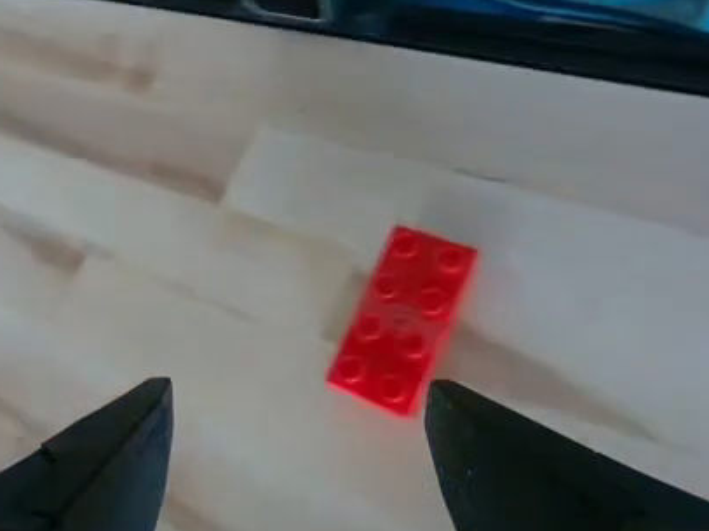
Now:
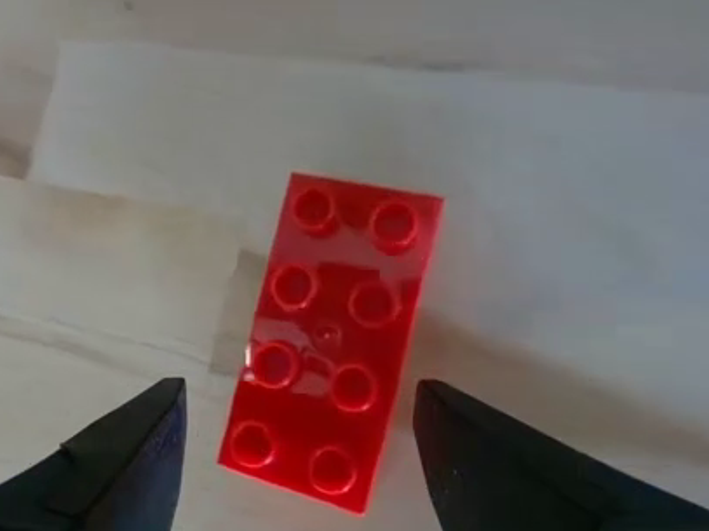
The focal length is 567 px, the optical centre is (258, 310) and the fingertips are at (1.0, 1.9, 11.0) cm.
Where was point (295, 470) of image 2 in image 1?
[371, 387]
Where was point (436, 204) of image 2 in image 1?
[473, 253]
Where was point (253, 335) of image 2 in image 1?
[356, 312]
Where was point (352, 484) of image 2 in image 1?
[403, 398]
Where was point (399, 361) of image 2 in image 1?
[441, 333]
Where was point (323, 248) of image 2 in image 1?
[406, 268]
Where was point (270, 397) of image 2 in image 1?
[364, 344]
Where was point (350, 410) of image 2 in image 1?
[410, 356]
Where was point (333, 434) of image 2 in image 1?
[397, 369]
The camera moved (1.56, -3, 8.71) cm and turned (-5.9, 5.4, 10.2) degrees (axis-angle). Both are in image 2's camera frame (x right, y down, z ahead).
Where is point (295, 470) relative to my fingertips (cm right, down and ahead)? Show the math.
Match in image 1: (371, 387)
Lens distortion: small
With the camera's turn undone = (371, 387) rotated by (5.9, -5.4, -10.2) degrees = (322, 312)
Shift in y = 312 − 470 = -158 px
Pixels from centre = 312 − 310 = 2 px
Depth = (focal length × move down − pixels from centre × move ahead) ÷ shift = (567 × (-3) − 2 × 8.71) ÷ (-158) = (-1701 − 17.42) ÷ (-158) = -1718.42 ÷ (-158) = 10.9 cm
Right of the camera = (x − centre x) × depth ÷ focal length = (295 − 258) × 10.9 ÷ 567 = 0.7 cm
Down from the camera = (y − centre y) × depth ÷ focal length = (470 − 310) × 10.9 ÷ 567 = 3.1 cm
Offset = (right, down, depth) − fingertips = (0.7, 3.1, 10.9) − (1.0, 1.9, 11.0) = (-0.3, 1.2, -0.1) cm
Would the fingertips close on that exact spot? maybe
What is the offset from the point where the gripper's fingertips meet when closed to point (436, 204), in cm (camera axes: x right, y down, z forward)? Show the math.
Match in image 1: (473, 253)
Lens distortion: small
With the camera's turn undone = (473, 253) rotated by (5.9, -5.4, -10.2) degrees = (399, 164)
Shift in y = 164 − 204 = -40 px
Pixels from centre = 164 − 310 = -146 px
Depth = (focal length × move down − pixels from centre × move ahead) ÷ shift = (567 × (-3) − (-146) × 8.71) ÷ (-40) = (-1701 − (-1271.66)) ÷ (-40) = -429.34 ÷ (-40) = 10.7 cm
Right of the camera = (x − centre x) × depth ÷ focal length = (436 − 258) × 10.7 ÷ 567 = 3.4 cm
Down from the camera = (y − centre y) × depth ÷ focal length = (204 − 310) × 10.7 ÷ 567 = -2.0 cm
Offset = (right, down, depth) − fingertips = (3.4, -2.0, 10.7) − (1.0, 1.9, 11.0) = (2.4, -3.9, -0.3) cm
Would the fingertips close on that exact spot? no
